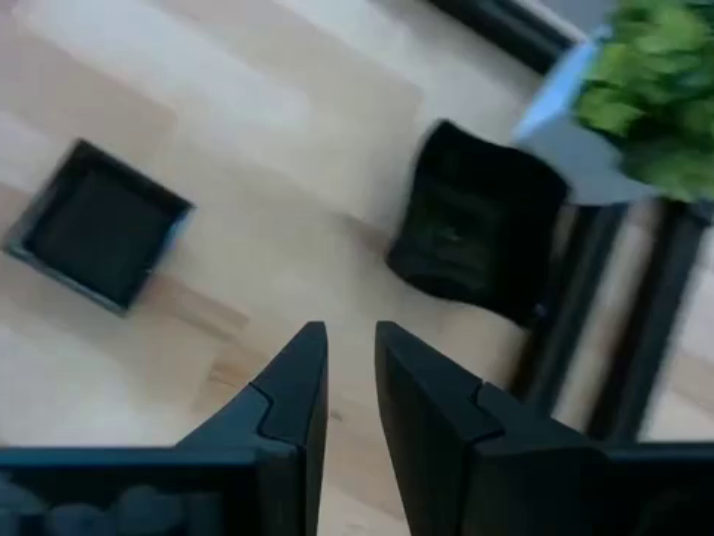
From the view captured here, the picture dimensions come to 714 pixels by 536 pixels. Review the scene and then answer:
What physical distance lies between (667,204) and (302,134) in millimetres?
228

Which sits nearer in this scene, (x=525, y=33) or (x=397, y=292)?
(x=397, y=292)

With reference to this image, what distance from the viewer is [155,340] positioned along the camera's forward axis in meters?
0.230

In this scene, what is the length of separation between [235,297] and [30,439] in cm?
11.4

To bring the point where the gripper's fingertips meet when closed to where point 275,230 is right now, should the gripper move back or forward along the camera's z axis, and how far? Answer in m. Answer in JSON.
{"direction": "forward", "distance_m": 0.143}

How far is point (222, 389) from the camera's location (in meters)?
0.236

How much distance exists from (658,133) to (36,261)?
278 mm

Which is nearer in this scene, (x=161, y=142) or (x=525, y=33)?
(x=161, y=142)

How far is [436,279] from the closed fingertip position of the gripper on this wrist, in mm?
151

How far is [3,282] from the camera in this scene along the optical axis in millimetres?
213

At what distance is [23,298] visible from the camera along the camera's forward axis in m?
0.215

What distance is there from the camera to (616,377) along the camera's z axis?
0.287 metres

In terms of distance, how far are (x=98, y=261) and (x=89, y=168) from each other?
0.044 m

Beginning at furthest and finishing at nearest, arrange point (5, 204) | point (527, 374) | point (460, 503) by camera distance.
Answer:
point (527, 374), point (5, 204), point (460, 503)

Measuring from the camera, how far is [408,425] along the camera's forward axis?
3.26 inches

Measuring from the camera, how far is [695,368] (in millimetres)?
306

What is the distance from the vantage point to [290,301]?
251 millimetres

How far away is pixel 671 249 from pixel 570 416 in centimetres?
11.6

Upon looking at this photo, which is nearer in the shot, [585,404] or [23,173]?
[23,173]

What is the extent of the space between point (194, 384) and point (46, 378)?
6.8cm

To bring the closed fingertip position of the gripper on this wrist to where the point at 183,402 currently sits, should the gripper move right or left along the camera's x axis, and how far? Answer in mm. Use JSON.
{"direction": "left", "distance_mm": 86}

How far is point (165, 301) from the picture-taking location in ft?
0.765

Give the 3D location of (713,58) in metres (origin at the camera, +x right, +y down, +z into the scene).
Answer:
(0.125, -0.073, 0.179)

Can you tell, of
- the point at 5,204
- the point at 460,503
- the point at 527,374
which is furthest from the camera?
the point at 527,374

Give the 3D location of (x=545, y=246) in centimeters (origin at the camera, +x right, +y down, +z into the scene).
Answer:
(9.8, -1.1, 26.3)

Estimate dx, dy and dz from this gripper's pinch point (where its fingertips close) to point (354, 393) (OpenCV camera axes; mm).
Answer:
(-3, 48, 144)

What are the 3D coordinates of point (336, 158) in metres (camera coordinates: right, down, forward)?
(-0.012, -0.061, 0.268)
